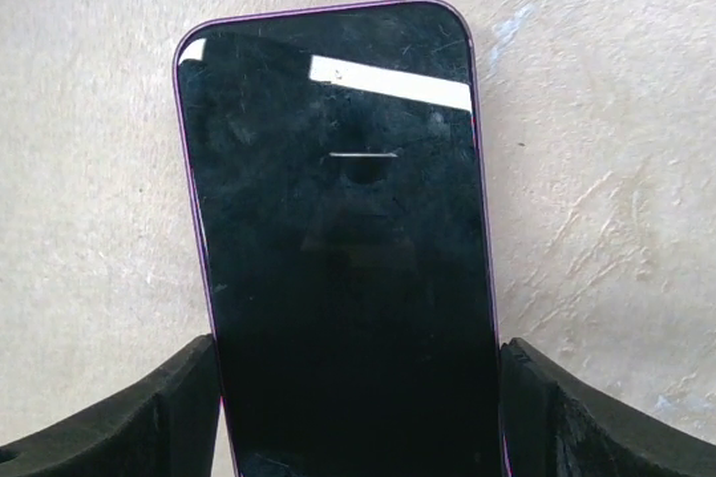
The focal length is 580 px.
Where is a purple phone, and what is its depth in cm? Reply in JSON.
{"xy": [328, 105], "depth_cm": 13.3}
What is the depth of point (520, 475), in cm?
12.9
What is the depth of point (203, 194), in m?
0.14
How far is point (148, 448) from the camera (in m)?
0.09
